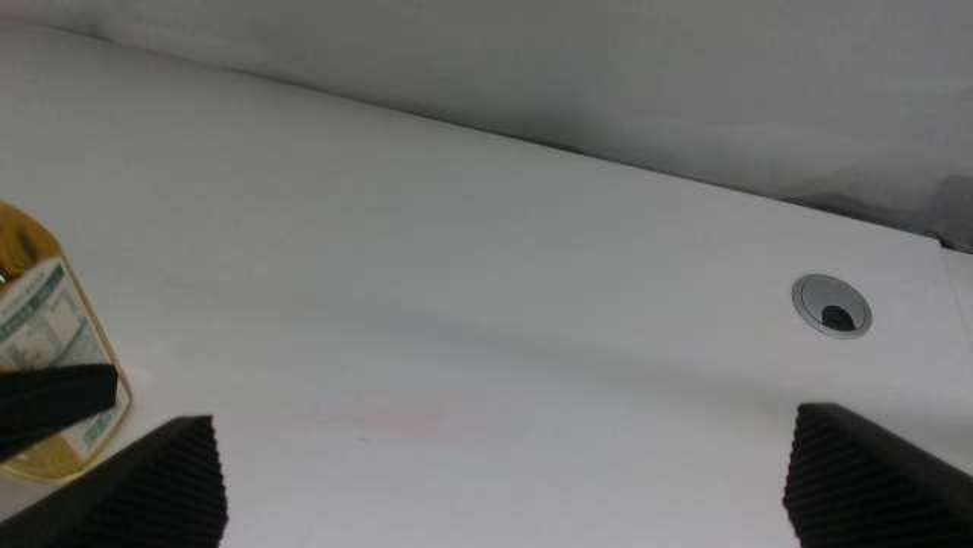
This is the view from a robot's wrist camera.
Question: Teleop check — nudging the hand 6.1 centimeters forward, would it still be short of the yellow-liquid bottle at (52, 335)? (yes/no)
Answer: Yes.

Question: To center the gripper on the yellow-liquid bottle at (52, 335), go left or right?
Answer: Left.

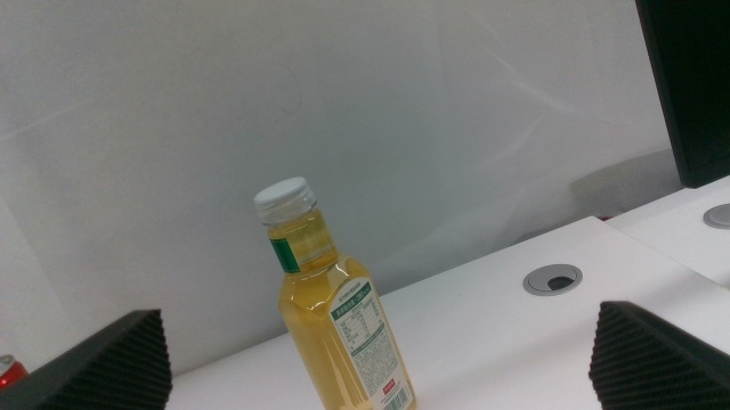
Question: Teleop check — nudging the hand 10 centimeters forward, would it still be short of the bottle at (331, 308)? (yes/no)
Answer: Yes.

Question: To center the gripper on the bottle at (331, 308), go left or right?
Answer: Left.

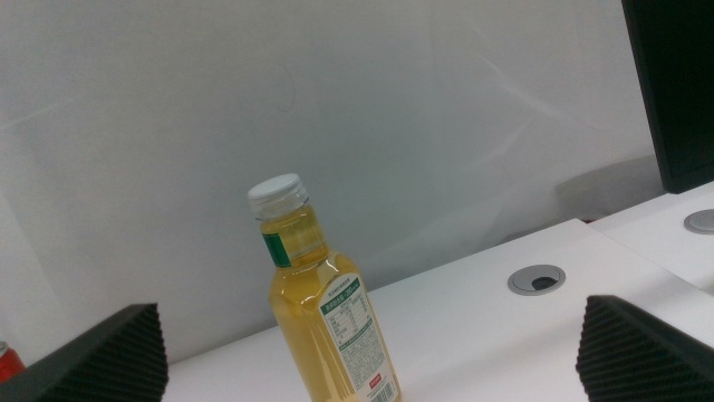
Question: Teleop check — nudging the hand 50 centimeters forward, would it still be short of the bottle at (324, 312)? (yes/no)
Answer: No.

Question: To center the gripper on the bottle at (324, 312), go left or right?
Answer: Left.

